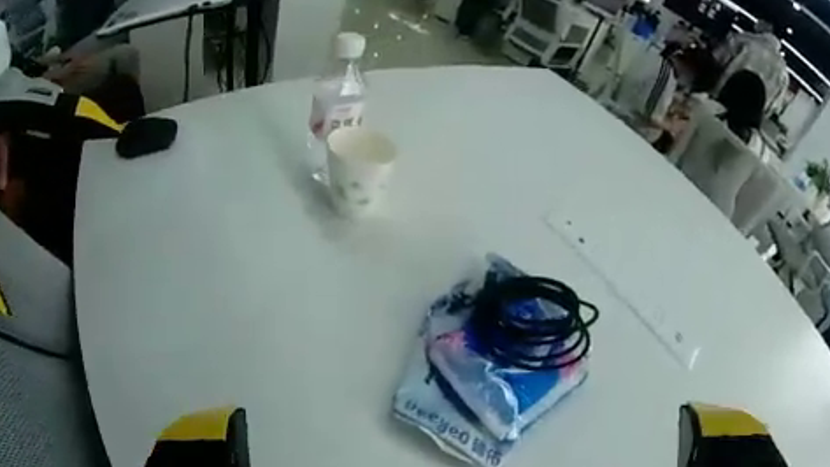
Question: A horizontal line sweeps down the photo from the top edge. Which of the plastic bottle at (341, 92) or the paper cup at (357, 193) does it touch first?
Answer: the plastic bottle

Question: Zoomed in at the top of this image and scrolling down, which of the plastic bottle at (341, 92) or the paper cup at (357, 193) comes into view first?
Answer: the plastic bottle

